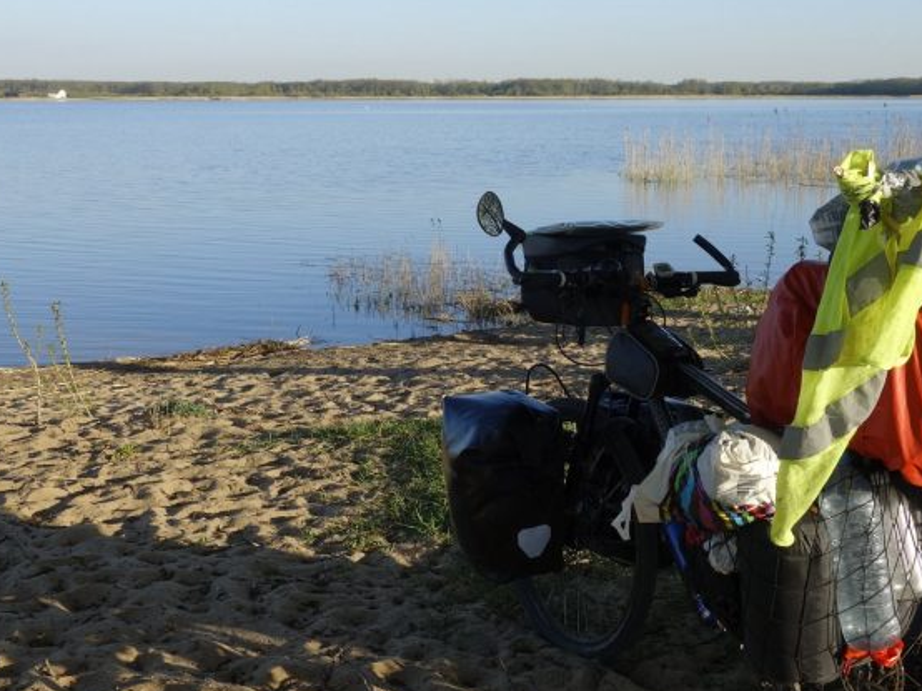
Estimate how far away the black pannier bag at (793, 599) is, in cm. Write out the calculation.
Opposite edges: (807, 514), (820, 684)
True size ≈ 39.4 cm
Size in the image = √((820 − 807)² + (684 − 514)²) = 170 px
Focal length ≈ 1350 px
Distance from the camera = focal length × true size / size in the image = 1350 × 39.4 / 170 = 312.9 cm
